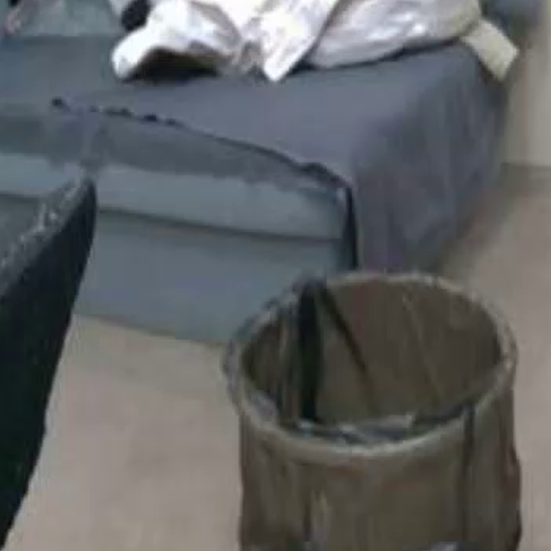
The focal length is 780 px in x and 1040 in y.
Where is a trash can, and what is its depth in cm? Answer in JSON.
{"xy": [365, 379], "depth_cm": 79.0}
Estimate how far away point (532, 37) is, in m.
1.636
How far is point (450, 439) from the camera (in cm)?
56.1
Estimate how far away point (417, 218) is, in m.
1.191
